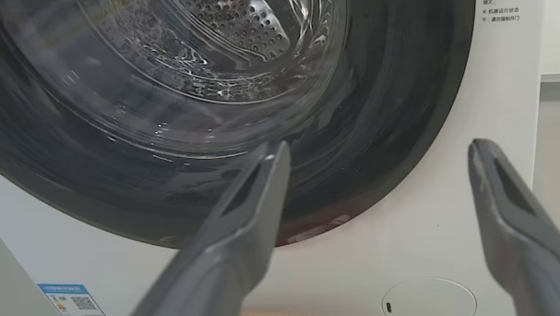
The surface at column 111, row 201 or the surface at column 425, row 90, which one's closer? surface at column 425, row 90
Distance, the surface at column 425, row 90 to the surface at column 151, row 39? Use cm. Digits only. 26.3
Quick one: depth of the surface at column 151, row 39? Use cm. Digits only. 46.2
